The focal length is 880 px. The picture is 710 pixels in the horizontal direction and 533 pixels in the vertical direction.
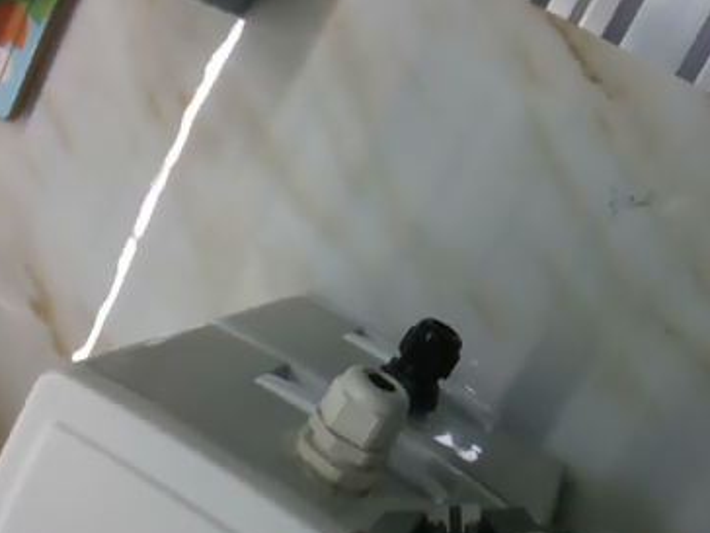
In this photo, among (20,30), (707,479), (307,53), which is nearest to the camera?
(707,479)

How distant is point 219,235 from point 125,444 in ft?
0.705

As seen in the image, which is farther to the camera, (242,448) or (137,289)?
(137,289)

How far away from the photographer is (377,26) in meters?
0.445

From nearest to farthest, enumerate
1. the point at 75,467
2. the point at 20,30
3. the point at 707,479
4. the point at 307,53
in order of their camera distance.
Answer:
the point at 75,467, the point at 707,479, the point at 307,53, the point at 20,30

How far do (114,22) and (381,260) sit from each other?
7.53 inches

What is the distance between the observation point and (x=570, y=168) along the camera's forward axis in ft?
1.378

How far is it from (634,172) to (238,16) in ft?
0.711

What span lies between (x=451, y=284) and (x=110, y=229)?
192mm

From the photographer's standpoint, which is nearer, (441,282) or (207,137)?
(441,282)

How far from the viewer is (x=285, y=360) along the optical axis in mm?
364

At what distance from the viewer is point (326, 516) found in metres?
0.270

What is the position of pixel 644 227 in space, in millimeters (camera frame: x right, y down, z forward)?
(139, -19, 411)

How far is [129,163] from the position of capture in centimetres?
49.5

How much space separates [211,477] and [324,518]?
36 millimetres

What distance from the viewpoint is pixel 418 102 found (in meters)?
0.442

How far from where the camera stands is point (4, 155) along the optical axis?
519 millimetres

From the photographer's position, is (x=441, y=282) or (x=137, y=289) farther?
(x=137, y=289)

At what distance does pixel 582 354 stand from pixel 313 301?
0.140 m

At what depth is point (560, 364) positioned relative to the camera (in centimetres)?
42.9

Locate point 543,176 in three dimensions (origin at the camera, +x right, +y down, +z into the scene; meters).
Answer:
(0.092, -0.044, 0.425)

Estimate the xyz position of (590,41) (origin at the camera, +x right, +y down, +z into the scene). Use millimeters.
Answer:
(112, -107, 412)

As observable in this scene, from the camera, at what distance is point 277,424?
1.017 feet
